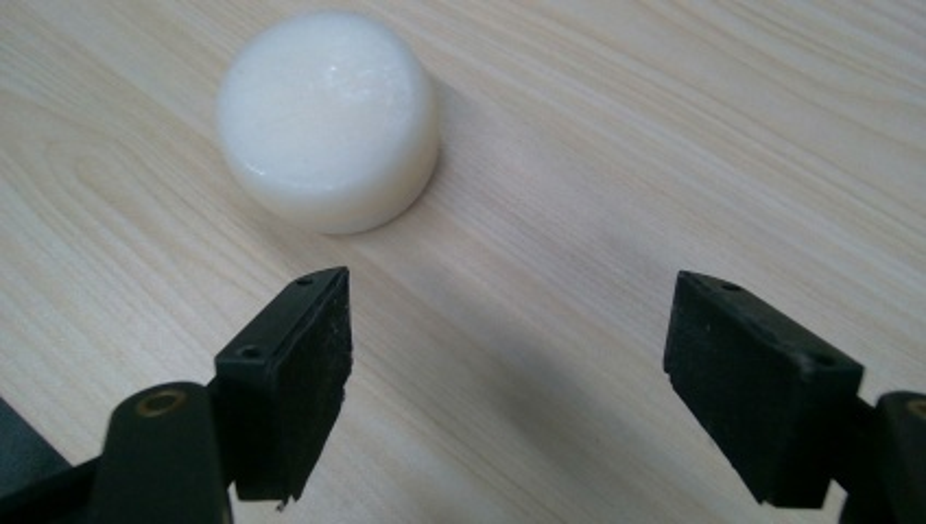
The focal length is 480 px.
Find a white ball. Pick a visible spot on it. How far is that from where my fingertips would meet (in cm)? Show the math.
Where the fingertips would meet: at (499, 289), depth ~ 11.2 cm
White ball: at (326, 94), depth ~ 13.7 cm
Ahead = object depth - fingertip depth = 13.7 - 11.2 = 2.5 cm
Right of the fingertips ~ -4.8 cm
Down from the fingertips ~ -5.5 cm
Total distance = sqrt(ahead**2 + right**2 + down**2) = sqrt(2.5**2 + (-4.8)**2 + (-5.5)**2) = 7.7 cm
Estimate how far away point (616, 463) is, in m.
0.143
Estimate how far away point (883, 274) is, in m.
0.154
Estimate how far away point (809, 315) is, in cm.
15.2
